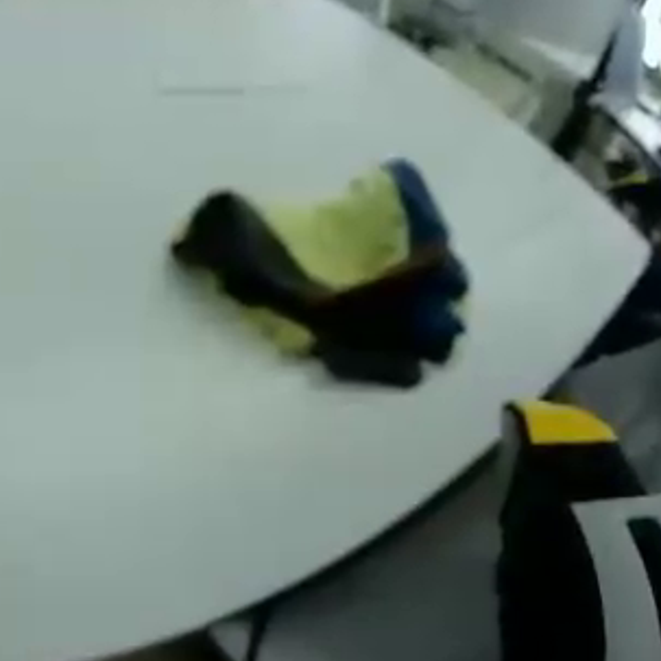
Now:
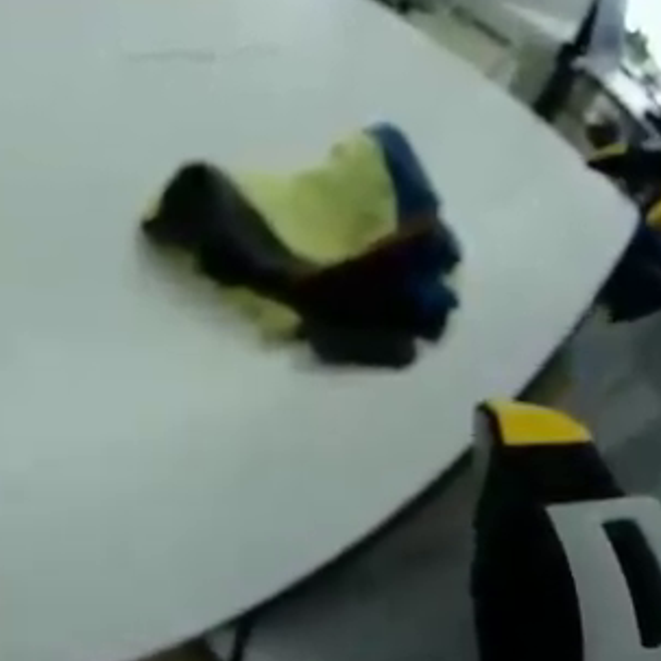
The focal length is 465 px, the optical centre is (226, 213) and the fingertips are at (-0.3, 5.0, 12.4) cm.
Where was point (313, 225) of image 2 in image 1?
[330, 253]
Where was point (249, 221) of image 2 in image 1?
[271, 247]
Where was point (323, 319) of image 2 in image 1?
[337, 340]
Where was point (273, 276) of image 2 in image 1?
[291, 298]
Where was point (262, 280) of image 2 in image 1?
[281, 301]
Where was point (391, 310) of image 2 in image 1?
[401, 334]
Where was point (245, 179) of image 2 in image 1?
[268, 208]
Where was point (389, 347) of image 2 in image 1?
[397, 368]
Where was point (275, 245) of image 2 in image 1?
[294, 270]
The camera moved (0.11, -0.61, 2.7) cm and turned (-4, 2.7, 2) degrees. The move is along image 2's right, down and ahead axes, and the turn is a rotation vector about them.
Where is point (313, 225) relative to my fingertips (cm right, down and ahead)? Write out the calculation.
Same point in image 1: (330, 253)
Lens distortion: small
Without the rotation = (330, 253) rotated by (4, -2.7, -2) degrees = (308, 217)
Disparity in y = 217 − 225 = -8 px, too small to triangulate
Estimated depth ≈ 36.4 cm
Right of the camera = (x − centre x) × depth / focal length = (313 − 226) × 36.4 / 465 = 6.8 cm
Down from the camera = (y − centre y) × depth / focal length = (225 − 213) × 36.4 / 465 = 0.9 cm
Offset = (right, down, depth) − fingertips = (6.8, 0.9, 36.4) − (-0.3, 5.0, 12.4) = (7.1, -4.1, 24.0) cm
Between the fingers? no
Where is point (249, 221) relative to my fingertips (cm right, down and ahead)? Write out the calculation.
Same point in image 1: (271, 247)
Lens distortion: small
Without the rotation = (271, 247) rotated by (4, -2.7, -2) degrees = (249, 213)
Disparity in y = 213 − 221 = -8 px, too small to triangulate
Estimated depth ≈ 34.3 cm
Right of the camera = (x − centre x) × depth / focal length = (249 − 226) × 34.3 / 465 = 1.7 cm
Down from the camera = (y − centre y) × depth / focal length = (221 − 213) × 34.3 / 465 = 0.6 cm
Offset = (right, down, depth) − fingertips = (1.7, 0.6, 34.3) − (-0.3, 5.0, 12.4) = (2.0, -4.4, 21.9) cm
Between the fingers? no
